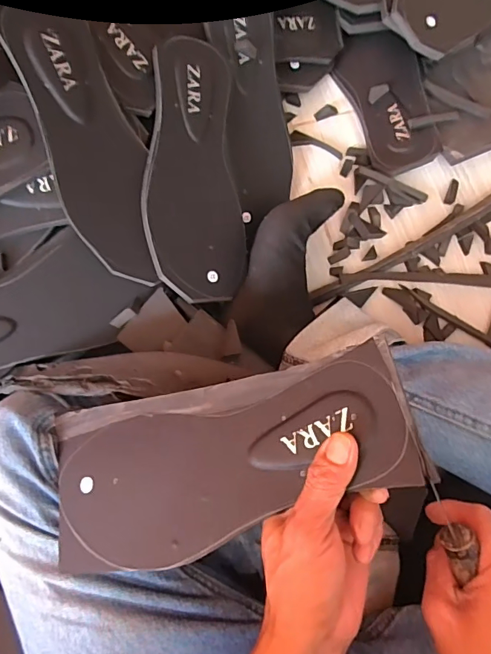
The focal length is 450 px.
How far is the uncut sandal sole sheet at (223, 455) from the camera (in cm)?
29.2
